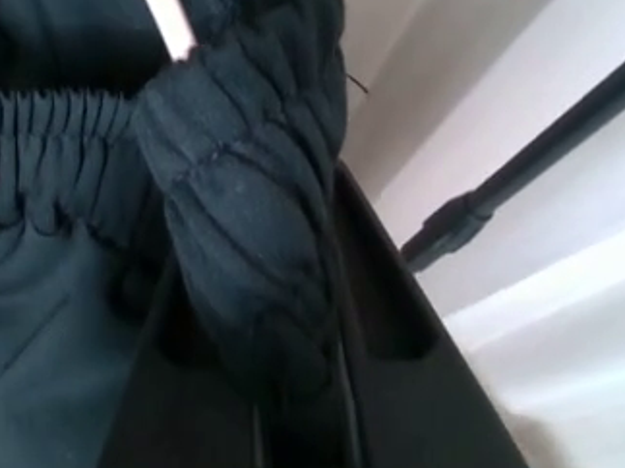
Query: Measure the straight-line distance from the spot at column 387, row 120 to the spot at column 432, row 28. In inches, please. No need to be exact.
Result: Approx. 7 in.
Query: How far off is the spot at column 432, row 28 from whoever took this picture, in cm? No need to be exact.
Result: Approx. 76 cm.
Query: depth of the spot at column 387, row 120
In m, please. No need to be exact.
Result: Approx. 0.90 m.
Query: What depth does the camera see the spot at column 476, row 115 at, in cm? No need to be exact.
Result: Approx. 81 cm.
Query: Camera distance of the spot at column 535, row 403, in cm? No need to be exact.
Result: Approx. 117 cm.
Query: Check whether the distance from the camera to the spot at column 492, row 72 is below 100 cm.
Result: Yes.
